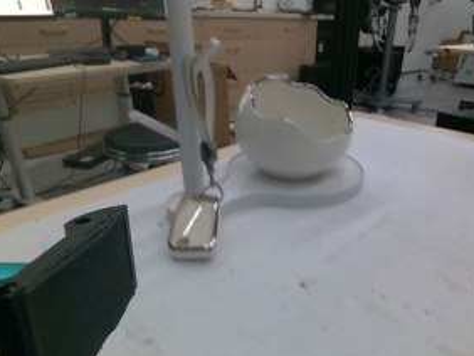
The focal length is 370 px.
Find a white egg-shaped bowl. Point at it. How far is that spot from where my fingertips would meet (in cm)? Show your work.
Where the fingertips would meet: at (301, 225), depth ≈ 11.4 cm
White egg-shaped bowl: at (301, 138), depth ≈ 36.7 cm
Forward = object depth - fingertip depth = 36.7 - 11.4 = 25.3 cm
Right of the fingertips ≈ 2.1 cm
Down from the fingertips ≈ -7.1 cm
Distance = √(forward² + right² + down²) = √(25.3² + 2.1² + (-7.1)²) = 26.4 cm
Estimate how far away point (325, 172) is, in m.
0.444
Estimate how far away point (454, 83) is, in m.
5.041
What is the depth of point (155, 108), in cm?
221.5
